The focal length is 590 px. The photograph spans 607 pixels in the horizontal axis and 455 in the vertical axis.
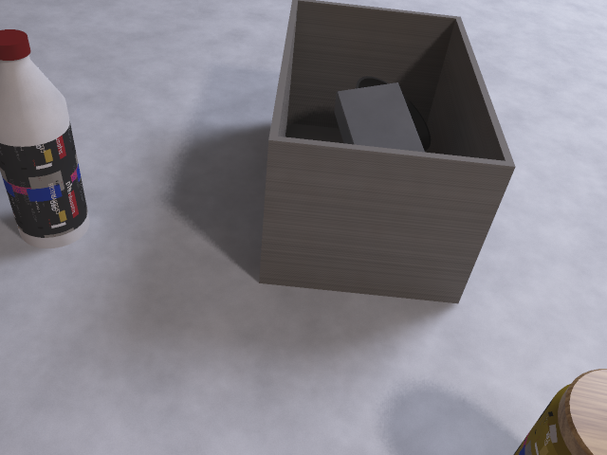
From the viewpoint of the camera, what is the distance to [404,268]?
0.561 meters

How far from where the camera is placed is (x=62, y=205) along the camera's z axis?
1.857 feet

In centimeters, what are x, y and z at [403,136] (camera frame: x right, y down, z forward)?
(9.5, -8.6, 55.9)

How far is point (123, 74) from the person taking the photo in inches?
33.88

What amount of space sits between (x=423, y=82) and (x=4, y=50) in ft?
1.587

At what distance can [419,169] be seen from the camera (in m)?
0.483

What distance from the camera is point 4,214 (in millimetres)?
622

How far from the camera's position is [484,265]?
0.634 meters

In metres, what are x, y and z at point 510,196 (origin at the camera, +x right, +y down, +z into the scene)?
(0.256, -0.038, 0.730)

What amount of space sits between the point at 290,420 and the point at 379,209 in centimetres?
19.2

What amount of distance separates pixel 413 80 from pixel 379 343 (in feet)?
1.198

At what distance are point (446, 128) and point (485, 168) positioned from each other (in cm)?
21.7

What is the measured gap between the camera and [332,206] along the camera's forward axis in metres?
0.514

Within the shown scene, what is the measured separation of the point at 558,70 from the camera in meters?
1.008

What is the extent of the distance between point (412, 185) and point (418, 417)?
0.194m

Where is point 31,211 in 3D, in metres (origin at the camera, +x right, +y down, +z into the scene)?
(-0.258, -0.015, 0.559)

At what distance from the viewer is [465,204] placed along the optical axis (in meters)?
0.505
